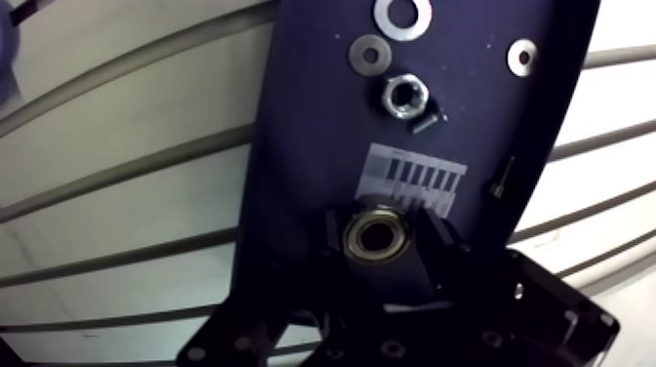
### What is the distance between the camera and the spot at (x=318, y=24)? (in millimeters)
140 millimeters.

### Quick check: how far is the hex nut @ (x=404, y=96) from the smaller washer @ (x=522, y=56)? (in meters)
0.064 meters.

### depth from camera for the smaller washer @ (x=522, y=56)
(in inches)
5.7 inches.

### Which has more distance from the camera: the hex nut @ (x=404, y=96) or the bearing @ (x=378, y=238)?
The bearing.

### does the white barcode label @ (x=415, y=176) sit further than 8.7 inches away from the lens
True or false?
False.

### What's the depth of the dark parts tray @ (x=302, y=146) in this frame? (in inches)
6.5 inches.

